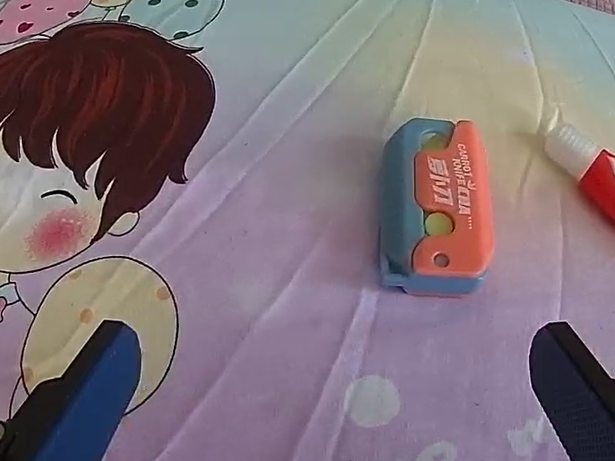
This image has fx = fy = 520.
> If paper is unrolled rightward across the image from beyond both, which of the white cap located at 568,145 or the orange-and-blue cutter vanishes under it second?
the white cap
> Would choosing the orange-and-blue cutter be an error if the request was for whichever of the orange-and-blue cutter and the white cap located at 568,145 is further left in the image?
no
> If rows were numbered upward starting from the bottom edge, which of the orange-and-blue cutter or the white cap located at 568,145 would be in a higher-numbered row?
the white cap
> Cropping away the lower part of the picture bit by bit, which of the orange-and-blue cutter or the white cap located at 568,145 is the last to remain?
the white cap
